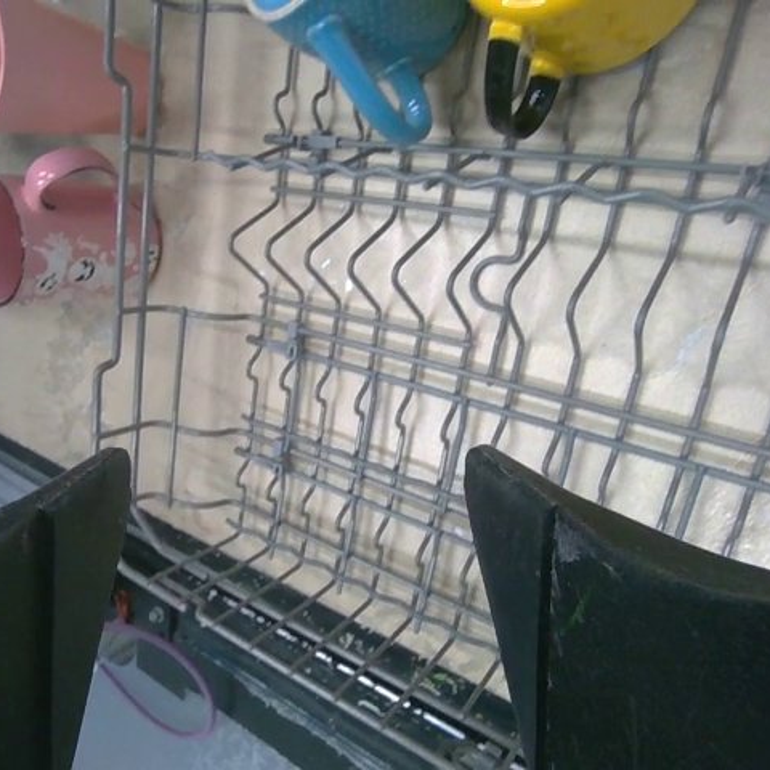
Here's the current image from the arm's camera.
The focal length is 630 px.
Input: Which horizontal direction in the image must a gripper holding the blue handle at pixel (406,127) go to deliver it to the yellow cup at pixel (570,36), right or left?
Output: right
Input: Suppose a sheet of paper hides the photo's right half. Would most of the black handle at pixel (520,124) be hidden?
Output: yes
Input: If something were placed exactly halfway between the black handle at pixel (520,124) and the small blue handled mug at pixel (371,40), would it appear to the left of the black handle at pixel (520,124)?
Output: yes
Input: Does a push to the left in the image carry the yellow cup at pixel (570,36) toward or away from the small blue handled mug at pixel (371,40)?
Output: toward
